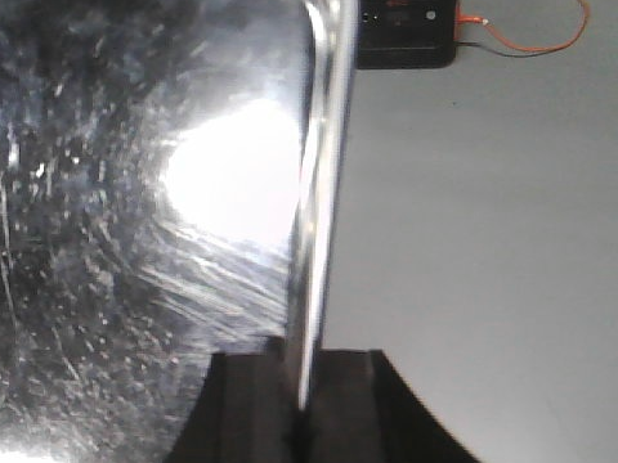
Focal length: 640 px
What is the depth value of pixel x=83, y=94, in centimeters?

About 17.1 cm.

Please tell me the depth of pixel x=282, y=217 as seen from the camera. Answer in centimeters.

About 16.1 cm.

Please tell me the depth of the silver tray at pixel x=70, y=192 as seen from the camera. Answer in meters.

Somewhere near 0.167 m.

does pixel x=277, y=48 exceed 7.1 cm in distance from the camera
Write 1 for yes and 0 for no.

1

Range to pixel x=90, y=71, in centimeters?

I'd say 17.2 cm.

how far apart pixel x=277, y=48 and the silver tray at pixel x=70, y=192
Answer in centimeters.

My estimate is 6.7 cm.

